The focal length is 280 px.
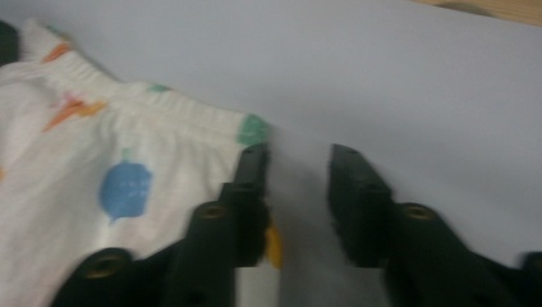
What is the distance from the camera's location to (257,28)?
6.36 inches

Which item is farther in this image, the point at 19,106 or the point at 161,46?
the point at 161,46

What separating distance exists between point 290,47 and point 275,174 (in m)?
0.07

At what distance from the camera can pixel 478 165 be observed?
10.9 centimetres

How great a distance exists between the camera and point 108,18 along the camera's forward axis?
0.18 metres

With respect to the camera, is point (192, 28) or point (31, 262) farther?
point (192, 28)

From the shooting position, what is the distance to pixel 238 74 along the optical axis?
5.77 inches

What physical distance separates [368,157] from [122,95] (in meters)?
0.12

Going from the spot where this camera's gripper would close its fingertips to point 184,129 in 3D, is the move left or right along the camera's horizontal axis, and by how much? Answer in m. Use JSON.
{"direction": "left", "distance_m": 0.043}

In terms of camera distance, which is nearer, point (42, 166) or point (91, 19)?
point (42, 166)

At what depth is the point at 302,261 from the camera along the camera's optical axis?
0.10 metres

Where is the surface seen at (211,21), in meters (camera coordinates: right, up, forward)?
(-0.036, 0.081, 0.170)

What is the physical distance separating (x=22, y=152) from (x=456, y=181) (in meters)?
0.17

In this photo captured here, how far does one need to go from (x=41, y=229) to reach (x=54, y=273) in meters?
0.01

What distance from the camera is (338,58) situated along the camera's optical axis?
144 mm

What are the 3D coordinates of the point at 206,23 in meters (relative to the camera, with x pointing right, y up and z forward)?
(-0.039, 0.079, 0.169)

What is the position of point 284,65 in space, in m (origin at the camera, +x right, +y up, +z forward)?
(0.007, 0.046, 0.146)

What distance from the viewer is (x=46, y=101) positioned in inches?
5.20

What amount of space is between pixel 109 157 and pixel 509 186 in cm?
15.1

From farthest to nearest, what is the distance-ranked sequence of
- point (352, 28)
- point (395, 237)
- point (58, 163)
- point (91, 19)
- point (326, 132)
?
point (91, 19), point (352, 28), point (326, 132), point (58, 163), point (395, 237)

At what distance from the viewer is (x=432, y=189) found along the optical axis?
0.11m

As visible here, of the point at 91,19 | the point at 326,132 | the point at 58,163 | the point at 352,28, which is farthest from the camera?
the point at 91,19

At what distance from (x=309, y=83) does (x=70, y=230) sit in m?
0.11

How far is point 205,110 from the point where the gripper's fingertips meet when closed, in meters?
0.04

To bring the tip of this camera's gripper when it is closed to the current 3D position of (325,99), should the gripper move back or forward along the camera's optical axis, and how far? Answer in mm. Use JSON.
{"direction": "forward", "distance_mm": 20}

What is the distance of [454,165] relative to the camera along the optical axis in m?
0.11

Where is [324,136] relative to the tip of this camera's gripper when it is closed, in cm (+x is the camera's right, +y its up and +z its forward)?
(1.5, 1.4, 1.1)
